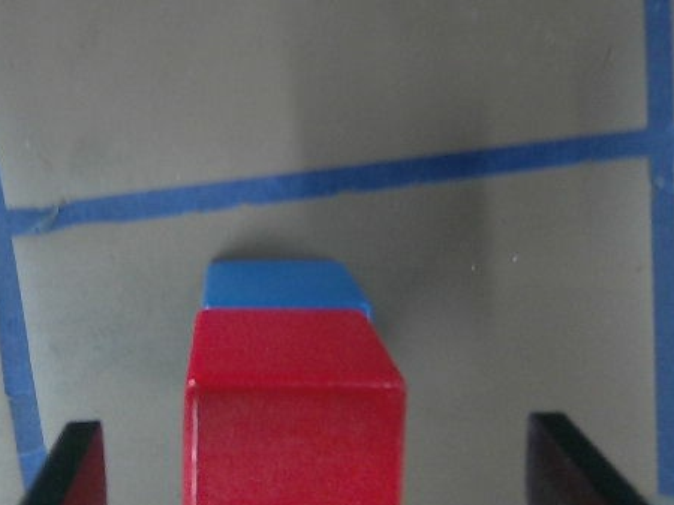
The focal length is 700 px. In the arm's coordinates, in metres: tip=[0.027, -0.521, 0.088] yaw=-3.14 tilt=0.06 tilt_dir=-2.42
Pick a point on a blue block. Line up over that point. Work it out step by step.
Blue block: at (237, 283)
Spot straight below the gripper: (310, 430)
Error right in the image: about -0.016 m
Error up in the image: about 0.021 m
Image right, in the arm's axes = (cos(yaw), sin(yaw)) = (cos(-3.14), sin(-3.14)) = (-1.000, -0.002)
Image up, in the arm's axes = (-sin(yaw), cos(yaw)) = (0.002, -1.000)
Move = error right * image right + error up * image up = -0.016 * (-1.000, -0.002) + 0.021 * (0.002, -1.000) = (0.016, -0.021) m
New position = tip + move = (0.027, -0.521) + (0.016, -0.021) = (0.043, -0.542) m
Distance to move = sqrt(0.016^2 + (-0.021)^2) = 0.026 m
Lined up already (within 0.02 m)? 0.026 >= 0.02, so no
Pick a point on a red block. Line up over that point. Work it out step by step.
Red block: at (294, 390)
Spot straight below the gripper: (310, 430)
Error right in the image: about -0.004 m
Error up in the image: about 0.012 m
Image right, in the arm's axes = (cos(yaw), sin(yaw)) = (cos(-3.14), sin(-3.14)) = (-1.000, -0.002)
Image up, in the arm's axes = (-sin(yaw), cos(yaw)) = (0.002, -1.000)
Move = error right * image right + error up * image up = -0.004 * (-1.000, -0.002) + 0.012 * (0.002, -1.000) = (0.004, -0.012) m
New position = tip + move = (0.027, -0.521) + (0.004, -0.012) = (0.031, -0.533) m
Distance to move = sqrt(0.004^2 + (-0.012)^2) = 0.013 m
Lined up already (within 0.02 m)? 0.013 < 0.02, so yes
